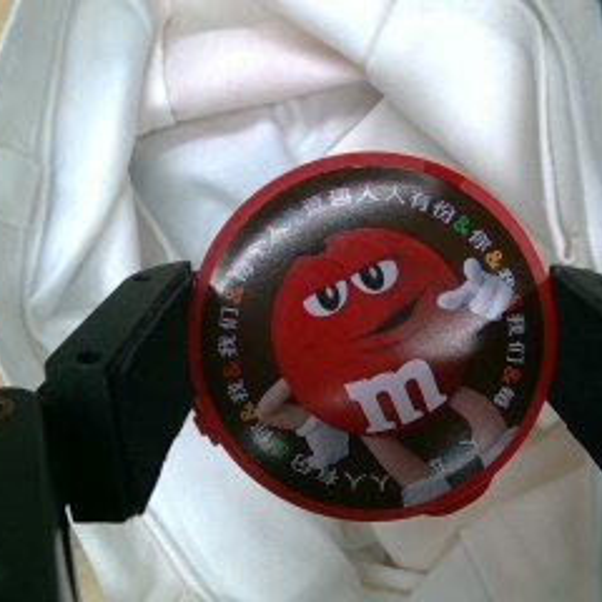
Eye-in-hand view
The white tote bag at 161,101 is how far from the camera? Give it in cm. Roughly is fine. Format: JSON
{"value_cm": 23}
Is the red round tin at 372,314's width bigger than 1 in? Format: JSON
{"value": true}
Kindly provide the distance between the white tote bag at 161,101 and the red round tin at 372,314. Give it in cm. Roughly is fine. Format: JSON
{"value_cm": 19}
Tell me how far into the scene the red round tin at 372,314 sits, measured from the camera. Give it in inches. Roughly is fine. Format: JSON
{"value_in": 3}
